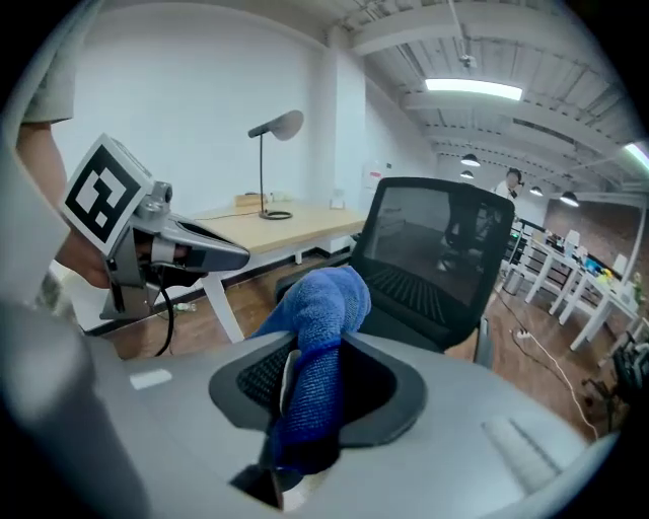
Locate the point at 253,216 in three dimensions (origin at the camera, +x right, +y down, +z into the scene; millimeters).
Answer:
(-379, -226, 790)

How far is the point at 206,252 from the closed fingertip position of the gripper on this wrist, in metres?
0.123

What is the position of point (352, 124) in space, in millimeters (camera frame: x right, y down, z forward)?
(343, -1493, 1381)

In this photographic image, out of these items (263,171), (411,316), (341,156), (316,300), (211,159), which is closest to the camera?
(316,300)

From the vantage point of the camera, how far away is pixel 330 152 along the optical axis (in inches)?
56.25

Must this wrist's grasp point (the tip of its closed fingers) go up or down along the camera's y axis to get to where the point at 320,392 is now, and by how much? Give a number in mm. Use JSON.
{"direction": "down", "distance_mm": 19}

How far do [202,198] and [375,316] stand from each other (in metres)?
1.453

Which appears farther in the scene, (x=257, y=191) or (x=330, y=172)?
(x=330, y=172)

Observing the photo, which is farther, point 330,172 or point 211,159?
point 330,172

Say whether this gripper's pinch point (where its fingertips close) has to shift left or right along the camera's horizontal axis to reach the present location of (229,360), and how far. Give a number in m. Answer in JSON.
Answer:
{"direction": "left", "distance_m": 0.034}

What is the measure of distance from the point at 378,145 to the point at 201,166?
2606mm

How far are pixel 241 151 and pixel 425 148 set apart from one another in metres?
4.893

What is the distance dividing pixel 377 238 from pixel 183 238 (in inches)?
22.77

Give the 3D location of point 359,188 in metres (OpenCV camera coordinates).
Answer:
(0.482, -0.888, 1.831)

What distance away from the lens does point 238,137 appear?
3.267ft

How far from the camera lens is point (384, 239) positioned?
1.822ft

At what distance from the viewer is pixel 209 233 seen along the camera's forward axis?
159 millimetres

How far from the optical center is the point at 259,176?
125.7cm

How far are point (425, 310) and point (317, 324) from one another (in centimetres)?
52.3

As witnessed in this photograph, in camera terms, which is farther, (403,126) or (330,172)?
(403,126)

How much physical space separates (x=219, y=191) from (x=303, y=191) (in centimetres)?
86.8

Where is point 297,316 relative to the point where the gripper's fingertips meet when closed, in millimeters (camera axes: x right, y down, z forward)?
(-10, -12, -5)

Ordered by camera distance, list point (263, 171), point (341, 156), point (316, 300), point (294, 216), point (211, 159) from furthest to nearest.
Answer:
point (341, 156) → point (263, 171) → point (211, 159) → point (294, 216) → point (316, 300)

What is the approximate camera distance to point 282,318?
0.372ft

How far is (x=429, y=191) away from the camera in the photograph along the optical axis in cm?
45.1

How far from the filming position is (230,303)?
123.2 cm

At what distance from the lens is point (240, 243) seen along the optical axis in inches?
17.53
